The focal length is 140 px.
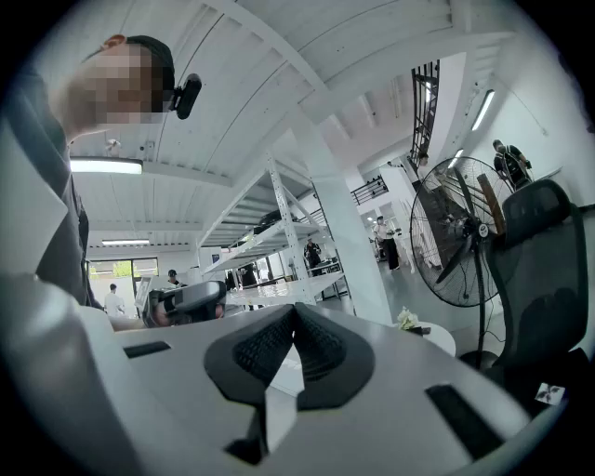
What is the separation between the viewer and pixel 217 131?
1290 mm

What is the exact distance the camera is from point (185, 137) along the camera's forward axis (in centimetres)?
116.0

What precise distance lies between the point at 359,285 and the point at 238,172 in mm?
2244

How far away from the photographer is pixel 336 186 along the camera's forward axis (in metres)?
1.057

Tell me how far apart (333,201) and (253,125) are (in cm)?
137.7

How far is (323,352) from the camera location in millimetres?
67

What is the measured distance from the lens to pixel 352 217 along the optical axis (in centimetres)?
99.0

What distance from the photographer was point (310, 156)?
1.183m

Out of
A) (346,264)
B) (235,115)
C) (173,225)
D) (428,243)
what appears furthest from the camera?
(173,225)

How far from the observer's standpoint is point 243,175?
195.8 cm

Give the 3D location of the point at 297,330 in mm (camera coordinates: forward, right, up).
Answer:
(94, 0, -71)

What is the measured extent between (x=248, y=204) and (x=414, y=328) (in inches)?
59.35

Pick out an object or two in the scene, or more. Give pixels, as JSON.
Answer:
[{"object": "table", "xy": [440, 338]}]

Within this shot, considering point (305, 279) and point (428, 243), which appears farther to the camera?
point (428, 243)

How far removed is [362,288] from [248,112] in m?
2.043

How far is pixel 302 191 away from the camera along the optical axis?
1370 mm

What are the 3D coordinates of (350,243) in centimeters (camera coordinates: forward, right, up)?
(99.8, 38.1, -5.4)
